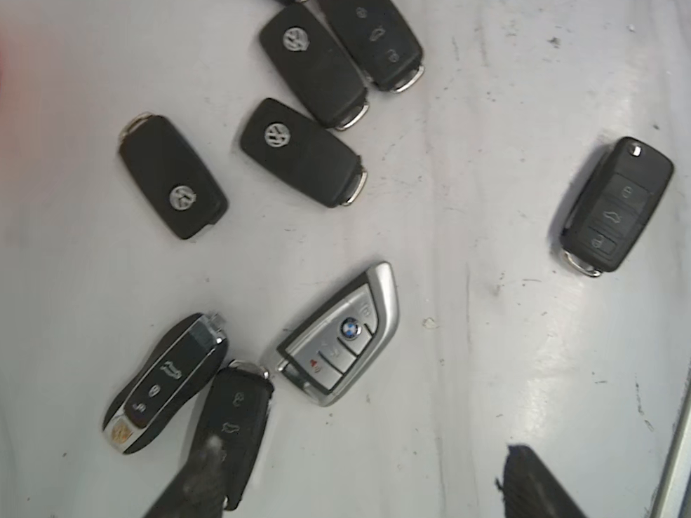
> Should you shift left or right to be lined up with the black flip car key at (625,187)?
right
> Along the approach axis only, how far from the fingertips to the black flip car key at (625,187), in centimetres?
15.1 cm
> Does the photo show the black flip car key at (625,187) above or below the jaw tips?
above
